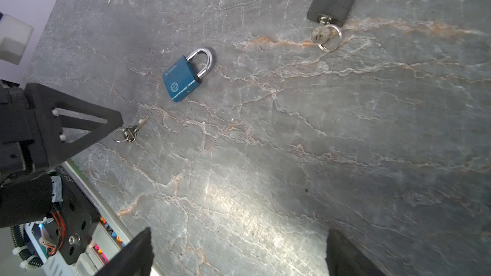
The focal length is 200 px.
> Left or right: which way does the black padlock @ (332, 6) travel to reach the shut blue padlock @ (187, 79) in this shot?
Left
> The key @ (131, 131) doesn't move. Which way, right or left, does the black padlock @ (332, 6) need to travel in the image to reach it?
Left
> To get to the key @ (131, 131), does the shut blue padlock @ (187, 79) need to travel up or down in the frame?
Down
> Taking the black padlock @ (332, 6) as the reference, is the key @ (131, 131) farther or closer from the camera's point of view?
Farther
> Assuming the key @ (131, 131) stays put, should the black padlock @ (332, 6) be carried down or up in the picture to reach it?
Down
